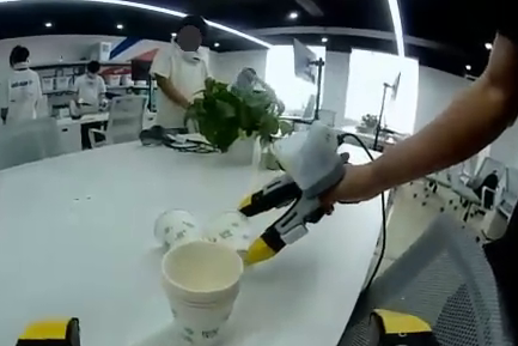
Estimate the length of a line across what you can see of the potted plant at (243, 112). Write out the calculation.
Physical span ≈ 25.4 cm
Edge pixels: (220, 150), (257, 92)
Span in pixels = √((257 − 220)² + (150 − 92)²) = 69 px
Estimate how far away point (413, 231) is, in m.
2.187
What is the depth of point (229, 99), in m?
0.844
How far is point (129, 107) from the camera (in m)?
2.329
